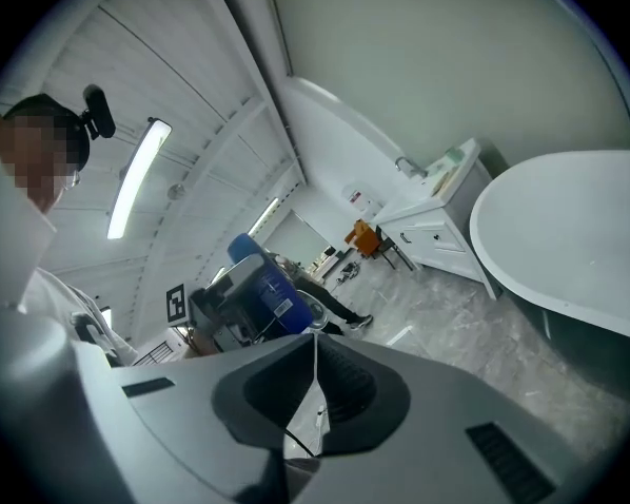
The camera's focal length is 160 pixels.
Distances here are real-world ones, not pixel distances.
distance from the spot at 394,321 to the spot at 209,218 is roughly 3.45 m
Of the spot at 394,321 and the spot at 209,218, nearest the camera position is the spot at 394,321.
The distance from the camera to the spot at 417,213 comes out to 0.84 m.
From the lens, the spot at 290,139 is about 2.73 m away.
